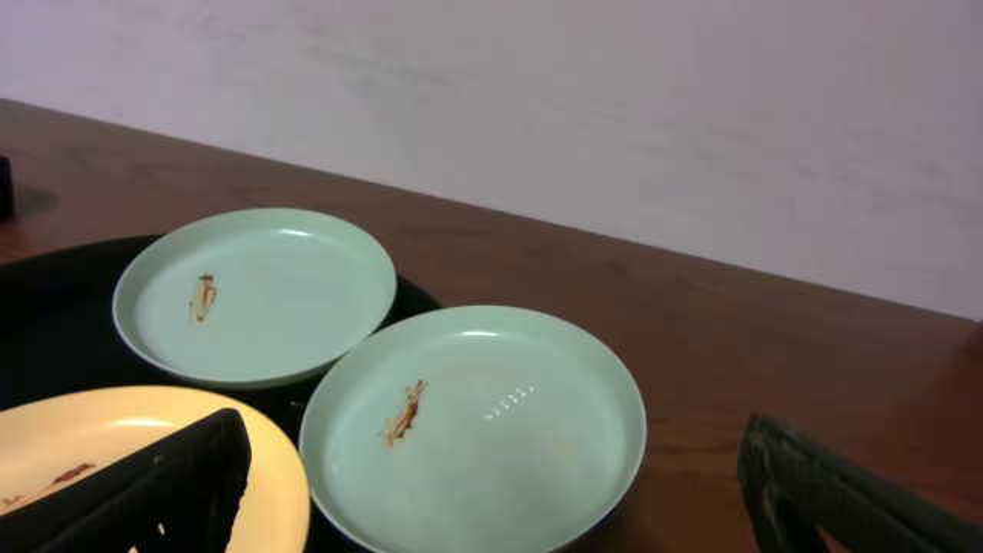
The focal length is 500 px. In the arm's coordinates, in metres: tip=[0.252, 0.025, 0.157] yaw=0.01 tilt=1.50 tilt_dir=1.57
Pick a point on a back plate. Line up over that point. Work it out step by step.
Back plate: pixel (255, 295)
Where the gripper would land: below the picture
Gap right in the picture ≈ -0.153 m
Gap up in the picture ≈ 0.241 m
Picture right, in the arm's axes = (cos(yaw), sin(yaw)) = (cos(0.01), sin(0.01)) = (1.000, 0.010)
Picture up, in the arm's axes = (-sin(yaw), cos(yaw)) = (-0.010, 1.000)
Move = gap right × picture right + gap up × picture up = -0.153 × (1.000, 0.010) + 0.241 × (-0.010, 1.000) = (-0.155, 0.239) m
New position = tip + move = (0.252, 0.025) + (-0.155, 0.239) = (0.097, 0.264) m
Length of the move = √((-0.155)² + 0.239²) = 0.285 m
Lined up to begin with (within 0.02 m)? 0.285 ≥ 0.02, so no
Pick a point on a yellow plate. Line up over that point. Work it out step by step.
Yellow plate: pixel (151, 420)
Where the gripper would land: below the picture
Gap right in the picture ≈ -0.157 m
Gap up in the picture ≈ 0.120 m
Picture right, in the arm's axes = (cos(yaw), sin(yaw)) = (cos(0.01), sin(0.01)) = (1.000, 0.010)
Picture up, in the arm's axes = (-sin(yaw), cos(yaw)) = (-0.010, 1.000)
Move = gap right × picture right + gap up × picture up = -0.157 × (1.000, 0.010) + 0.120 × (-0.010, 1.000) = (-0.158, 0.118) m
New position = tip + move = (0.252, 0.025) + (-0.158, 0.118) = (0.094, 0.143) m
Length of the move = √((-0.158)² + 0.118²) = 0.197 m
Lined up to begin with (within 0.02 m)? 0.197 ≥ 0.02, so no
